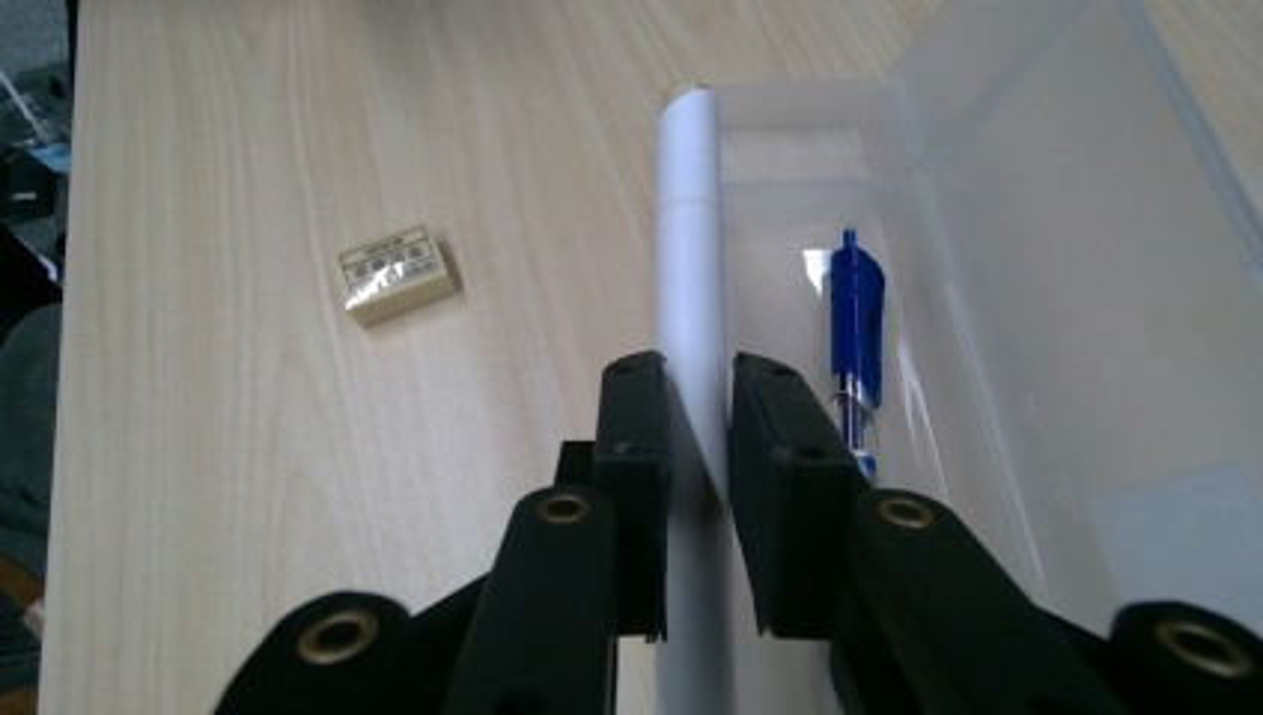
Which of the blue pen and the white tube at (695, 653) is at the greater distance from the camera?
blue pen
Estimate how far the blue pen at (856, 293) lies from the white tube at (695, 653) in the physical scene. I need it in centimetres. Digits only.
13.6
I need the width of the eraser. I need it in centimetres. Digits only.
3.1
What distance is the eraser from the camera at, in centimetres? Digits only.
19.7
